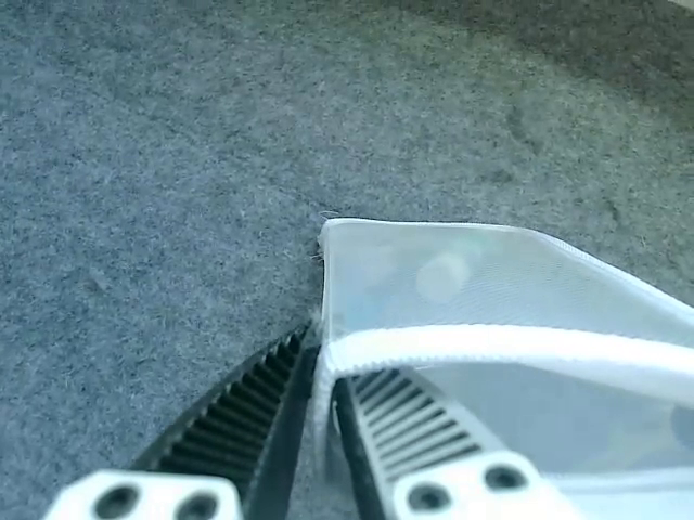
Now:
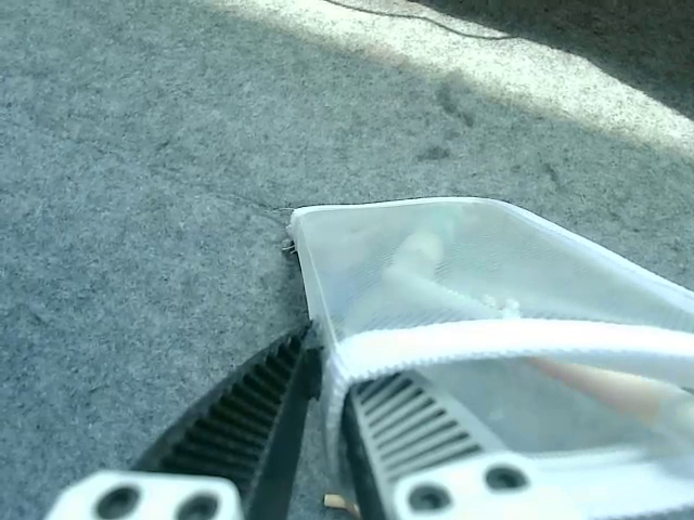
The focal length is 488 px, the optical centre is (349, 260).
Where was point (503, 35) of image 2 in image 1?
[580, 67]
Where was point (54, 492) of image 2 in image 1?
[90, 456]
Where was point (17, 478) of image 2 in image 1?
[58, 435]
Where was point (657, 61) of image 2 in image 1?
out of view
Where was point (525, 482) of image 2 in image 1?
on the gripper
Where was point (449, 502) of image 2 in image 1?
on the gripper
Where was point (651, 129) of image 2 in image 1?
out of view
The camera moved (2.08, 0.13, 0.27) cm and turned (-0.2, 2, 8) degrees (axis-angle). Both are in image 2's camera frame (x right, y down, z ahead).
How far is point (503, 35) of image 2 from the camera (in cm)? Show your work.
Same point in image 1: (580, 67)
Lens distortion: small
Corrected for the turn = (580, 67) rotated by (0.2, -2, -8) degrees = (531, 39)
Shift in x = 531 - 503 = 28 px
Pixels from centre = 531 - 349 = 182 px
Depth = (focal length · move right - pixels from centre · move ahead) / shift = (488 · 2.08 - 182 · 0.27) / 28 = (1015.04 - 49.14) / 28 = 965.9 / 28 = 34.5 cm
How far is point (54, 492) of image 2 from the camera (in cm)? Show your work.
Same point in image 1: (90, 456)
Lens distortion: small
Corrected for the turn = (90, 456) rotated by (0.2, -2, -8) degrees = (99, 494)
Shift in x = 99 - 54 = 45 px
Pixels from centre = 99 - 349 = -250 px
Depth = (focal length · move right - pixels from centre · move ahead) / shift = (488 · 2.08 - (-250) · 0.27) / 45 = (1015.04 - (-67.5)) / 45 = 1082.54 / 45 = 24.1 cm
